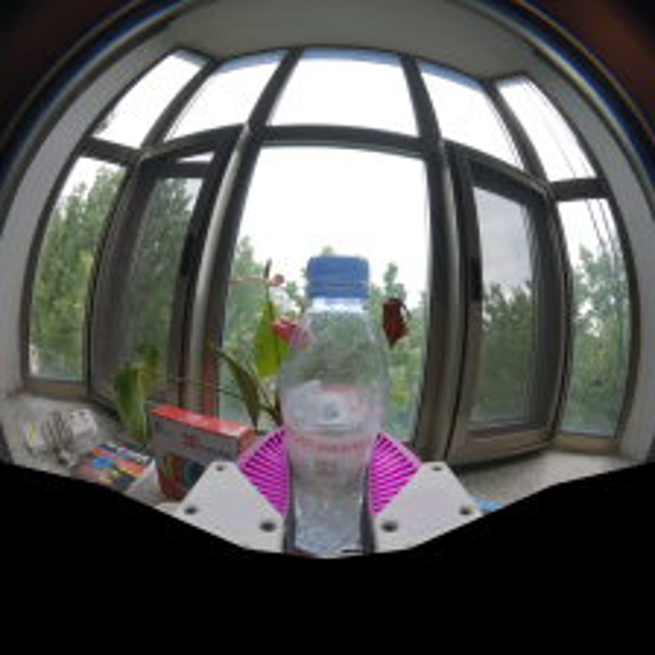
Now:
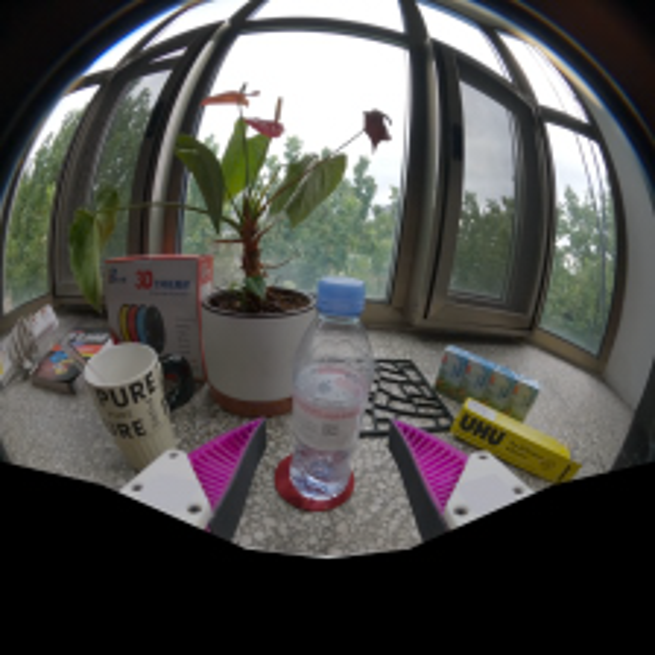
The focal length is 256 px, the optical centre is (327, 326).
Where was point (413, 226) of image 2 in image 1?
[436, 372]
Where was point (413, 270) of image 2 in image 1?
[436, 413]
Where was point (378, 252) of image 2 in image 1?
[403, 400]
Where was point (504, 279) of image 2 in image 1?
[525, 397]
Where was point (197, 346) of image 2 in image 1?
hidden
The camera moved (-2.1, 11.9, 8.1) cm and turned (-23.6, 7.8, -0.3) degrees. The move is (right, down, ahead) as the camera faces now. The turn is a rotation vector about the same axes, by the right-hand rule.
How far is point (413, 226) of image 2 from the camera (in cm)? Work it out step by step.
In image 1: (436, 372)
Lens distortion: too large to triangulate
Estimated depth: about 66.4 cm
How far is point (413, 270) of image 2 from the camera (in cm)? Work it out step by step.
In image 1: (436, 413)
Lens distortion: too large to triangulate
Estimated depth: about 70.3 cm
